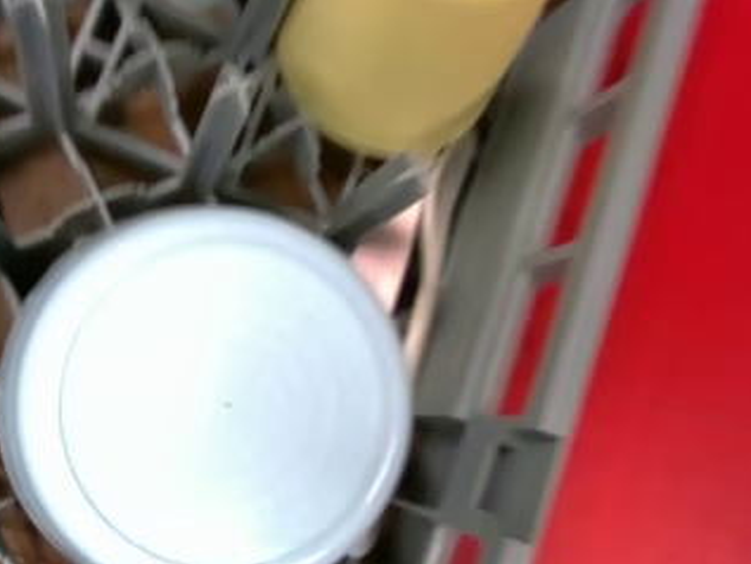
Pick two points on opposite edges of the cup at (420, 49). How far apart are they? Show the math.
Actual size ≈ 7.7 cm
Opposite edges: (275, 49), (520, 49)
Size in the image = 520 - 275 = 245 px
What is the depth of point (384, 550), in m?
0.275
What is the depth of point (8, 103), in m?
0.261
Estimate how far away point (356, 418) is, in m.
0.195
